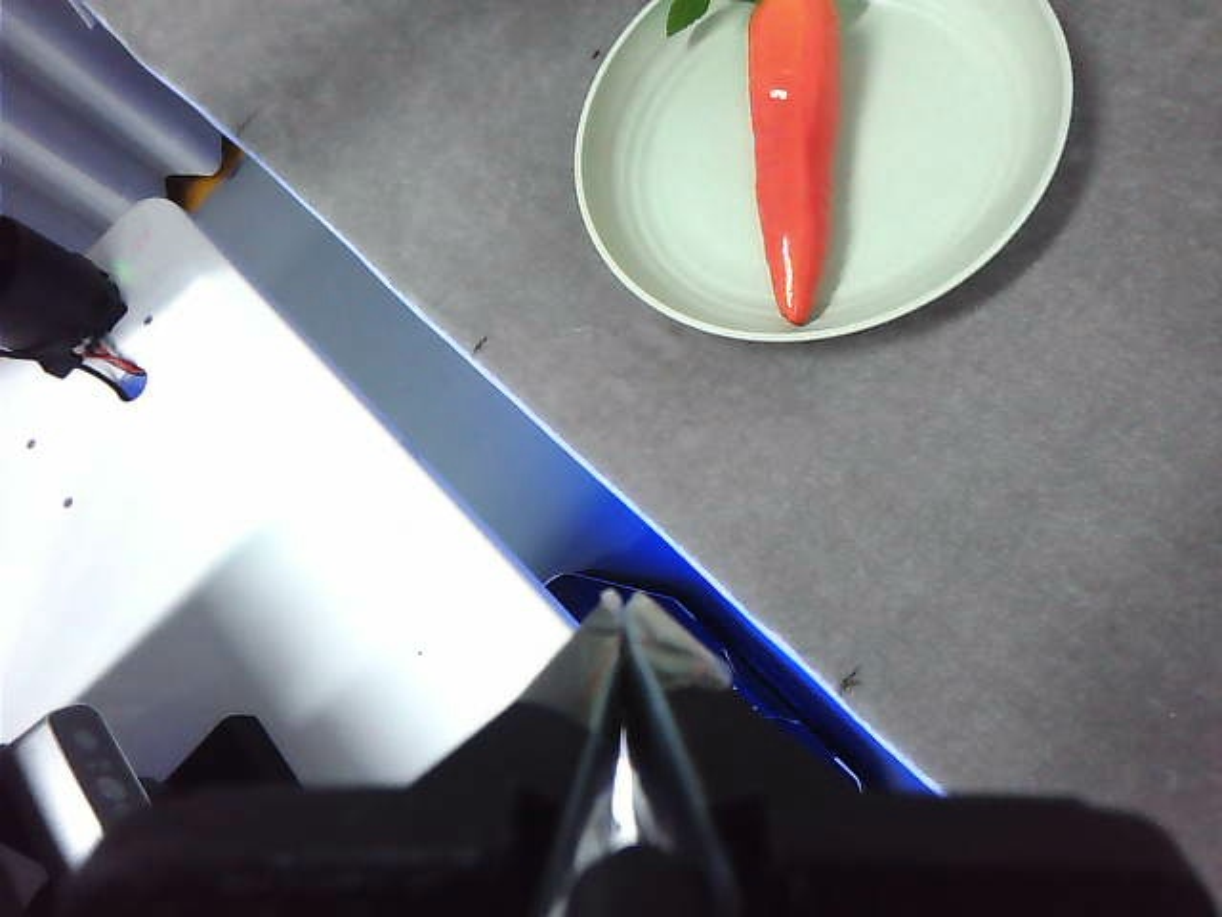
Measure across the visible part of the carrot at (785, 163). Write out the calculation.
Physical size ≈ 3.1 cm
Edge pixels: (755, 163), (833, 163)
Size in pixels = 833 − 755 = 78 px
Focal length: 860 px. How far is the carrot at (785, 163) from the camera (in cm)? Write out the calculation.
Distance from the camera = focal length × physical size ÷ size in pixels = 860 × 3.1 ÷ 78 = 34.2 cm
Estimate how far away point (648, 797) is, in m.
0.10
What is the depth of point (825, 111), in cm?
34.9
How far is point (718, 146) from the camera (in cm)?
38.7
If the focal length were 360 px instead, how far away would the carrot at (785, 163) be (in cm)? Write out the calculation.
Distance from the camera = focal length × physical size ÷ size in pixels = 360 × 3.1 ÷ 78 = 14.3 cm
